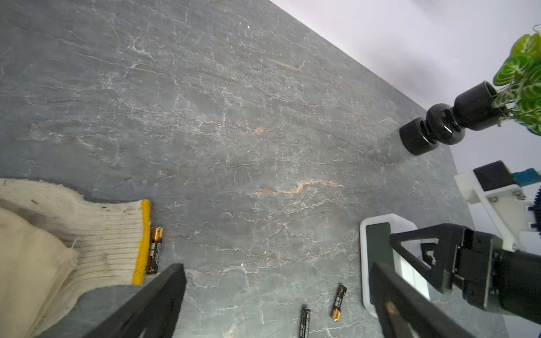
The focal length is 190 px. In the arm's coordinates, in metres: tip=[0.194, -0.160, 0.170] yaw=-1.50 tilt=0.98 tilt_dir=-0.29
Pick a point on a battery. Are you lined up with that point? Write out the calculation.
Battery: pixel (156, 236)
Where the gripper would land if lowered vertically: (208, 265)
Error right in the image ≈ -0.060 m
Error up in the image ≈ 0.027 m
Image right, in the arm's axes = (cos(yaw), sin(yaw)) = (cos(-1.50), sin(-1.50)) = (0.071, -0.997)
Image up, in the arm's axes = (-sin(yaw), cos(yaw)) = (0.997, 0.071)
Move = error right · image right + error up · image up = -0.060 · (0.071, -0.997) + 0.027 · (0.997, 0.071) = (0.023, 0.062) m
New position = tip + move = (0.194, -0.160) + (0.023, 0.062) = (0.217, -0.098) m
Length of the move = √(0.023² + 0.062²) = 0.066 m
Lined up (within 0.02 m)? 0.066 ≥ 0.02, so no
